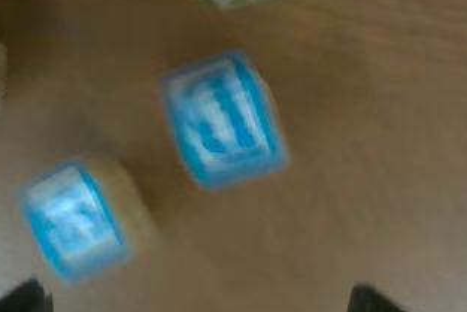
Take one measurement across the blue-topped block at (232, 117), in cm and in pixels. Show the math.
Actual size ≈ 3.2 cm
Edge pixels: (175, 136), (270, 106)
Size in pixels = √((270 - 175)² + (136 - 106)²) = 100 px
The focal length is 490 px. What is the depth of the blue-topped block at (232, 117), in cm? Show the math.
Distance from the camera = focal length × actual size / size in pixels = 490 × 3.2 / 100 = 15.7 cm
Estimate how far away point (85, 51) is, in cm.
20.0
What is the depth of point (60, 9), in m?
0.202
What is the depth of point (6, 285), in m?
0.212
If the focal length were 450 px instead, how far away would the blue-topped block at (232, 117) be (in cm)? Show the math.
Distance from the camera = focal length × actual size / size in pixels = 450 × 3.2 / 100 = 14.4 cm
